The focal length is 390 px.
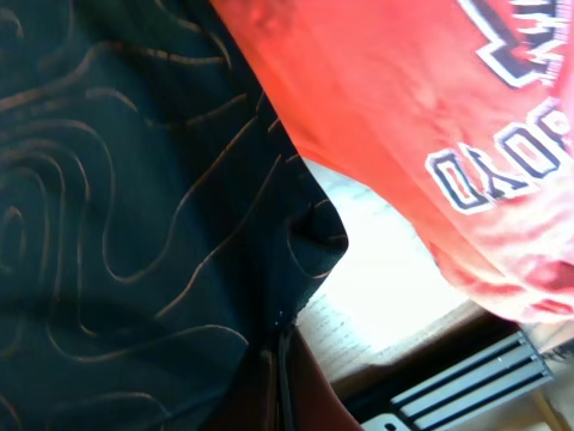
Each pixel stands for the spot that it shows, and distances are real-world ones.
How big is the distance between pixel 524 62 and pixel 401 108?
2.46 inches

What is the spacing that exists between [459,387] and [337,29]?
0.825 ft

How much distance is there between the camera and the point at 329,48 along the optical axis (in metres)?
0.178

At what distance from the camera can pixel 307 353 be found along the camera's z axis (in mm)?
76

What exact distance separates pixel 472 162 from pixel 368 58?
0.081 meters

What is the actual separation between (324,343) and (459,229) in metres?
0.121

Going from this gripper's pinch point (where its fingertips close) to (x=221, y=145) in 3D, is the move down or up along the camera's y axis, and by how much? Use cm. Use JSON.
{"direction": "up", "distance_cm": 6.6}

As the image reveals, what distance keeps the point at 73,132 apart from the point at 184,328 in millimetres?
114

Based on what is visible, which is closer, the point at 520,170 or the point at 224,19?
the point at 224,19

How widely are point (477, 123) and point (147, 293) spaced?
192 mm

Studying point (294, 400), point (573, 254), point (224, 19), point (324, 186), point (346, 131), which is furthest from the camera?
point (573, 254)

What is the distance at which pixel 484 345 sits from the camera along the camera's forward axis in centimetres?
26.8

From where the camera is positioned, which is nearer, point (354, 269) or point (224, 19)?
point (224, 19)

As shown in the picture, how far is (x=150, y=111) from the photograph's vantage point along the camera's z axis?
0.572 ft

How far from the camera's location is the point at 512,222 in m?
0.230

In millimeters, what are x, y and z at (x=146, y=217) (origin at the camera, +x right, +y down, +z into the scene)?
(-70, 1, 191)

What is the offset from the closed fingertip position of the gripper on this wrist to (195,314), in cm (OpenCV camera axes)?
(-4.4, 1.7, 10.7)

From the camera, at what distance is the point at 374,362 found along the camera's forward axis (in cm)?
28.9

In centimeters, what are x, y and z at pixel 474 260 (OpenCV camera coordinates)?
(11.3, 2.7, 23.9)

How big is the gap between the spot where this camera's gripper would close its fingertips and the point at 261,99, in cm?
11.5

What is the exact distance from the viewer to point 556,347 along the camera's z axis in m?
0.294

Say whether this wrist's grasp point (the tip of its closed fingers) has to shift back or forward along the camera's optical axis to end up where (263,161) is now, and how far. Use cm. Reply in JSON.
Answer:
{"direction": "forward", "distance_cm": 7.3}

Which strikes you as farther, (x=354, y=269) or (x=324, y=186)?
(x=354, y=269)

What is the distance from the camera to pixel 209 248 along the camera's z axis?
186 mm

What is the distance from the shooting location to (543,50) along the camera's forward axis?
0.187 m

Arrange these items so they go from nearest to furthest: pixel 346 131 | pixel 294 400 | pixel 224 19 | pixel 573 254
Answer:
pixel 294 400 < pixel 224 19 < pixel 346 131 < pixel 573 254

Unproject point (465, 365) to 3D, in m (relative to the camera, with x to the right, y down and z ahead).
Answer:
(0.123, 0.103, 0.270)
